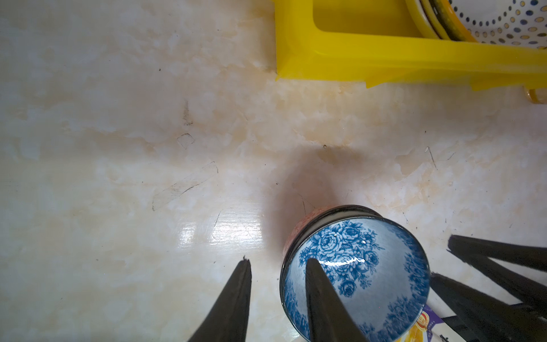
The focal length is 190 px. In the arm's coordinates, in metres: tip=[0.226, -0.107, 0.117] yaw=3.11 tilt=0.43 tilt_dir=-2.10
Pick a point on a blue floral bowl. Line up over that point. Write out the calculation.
Blue floral bowl: pixel (371, 257)
Going straight down, the gripper lands at: (251, 205)
Gap right in the image ≈ 0.118 m
Gap up in the image ≈ -0.047 m
Image right, in the arm's axes = (cos(yaw), sin(yaw)) = (cos(3.11), sin(3.11)) = (-1.000, 0.032)
Image up, in the arm's axes = (-sin(yaw), cos(yaw)) = (-0.032, -1.000)
Move = gap right × image right + gap up × image up = 0.118 × (-1.000, 0.032) + (-0.047) × (-0.032, -1.000) = (-0.116, 0.051) m
Goal = tip + move = (0.226, -0.107) + (-0.116, 0.051) = (0.110, -0.056) m
Distance to move = √((-0.116)² + 0.051²) = 0.127 m
Lined up to begin with (within 0.02 m)? 0.127 ≥ 0.02, so no
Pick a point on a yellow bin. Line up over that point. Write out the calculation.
Yellow bin: pixel (339, 39)
Going straight down, the gripper lands at: (251, 205)
Gap right in the image ≈ 0.038 m
Gap up in the image ≈ 0.112 m
Image right, in the arm's axes = (cos(yaw), sin(yaw)) = (cos(3.11), sin(3.11)) = (-1.000, 0.032)
Image up, in the arm's axes = (-sin(yaw), cos(yaw)) = (-0.032, -1.000)
Move = gap right × image right + gap up × image up = 0.038 × (-1.000, 0.032) + 0.112 × (-0.032, -1.000) = (-0.042, -0.111) m
Goal = tip + move = (0.226, -0.107) + (-0.042, -0.111) = (0.184, -0.218) m
Distance to move = √((-0.042)² + (-0.111)²) = 0.119 m
Lined up to begin with (within 0.02 m)? 0.119 ≥ 0.02, so no
